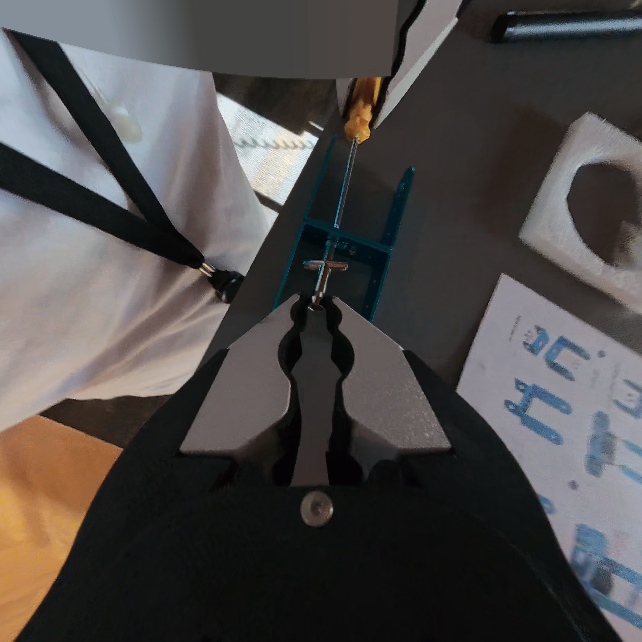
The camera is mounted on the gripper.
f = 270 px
[request] Looking at this photo, what's the depth of the teal bracket at column 378, row 250?
[A] 29 centimeters
[B] 16 centimeters
[C] 90 centimeters
[D] 51 centimeters
[reply] [B]
[request] What is the depth value of the screwdriver at column 361, row 118?
[A] 18 centimeters
[B] 31 centimeters
[reply] [A]
[request] Tell me the distance from the camera to the silver cross-shaped wrench at column 323, row 269.
[A] 6 centimeters
[B] 10 centimeters
[C] 15 centimeters
[reply] [C]
[request] Let me know how far beyond pixel column 434, row 442 pixel column 113, row 273 sits along the viewing direction.
[A] 8 centimeters
[B] 17 centimeters
[C] 24 centimeters
[D] 12 centimeters
[reply] [A]
